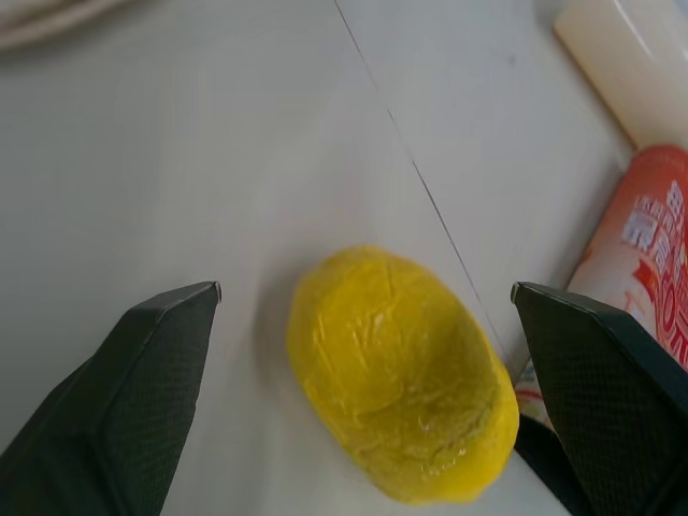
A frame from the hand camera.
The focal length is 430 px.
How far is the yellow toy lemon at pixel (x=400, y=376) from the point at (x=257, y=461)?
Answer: Roughly 0.047 m.
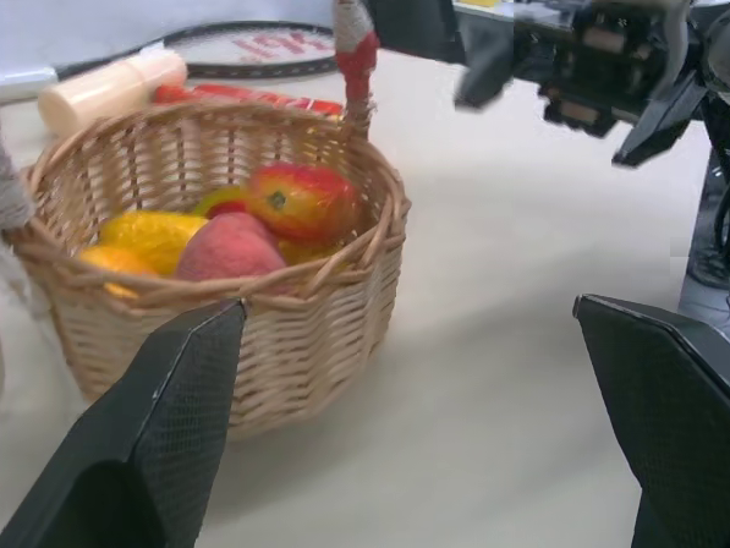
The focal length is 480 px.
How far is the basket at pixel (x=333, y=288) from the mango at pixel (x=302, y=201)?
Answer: Roughly 0.056 m.
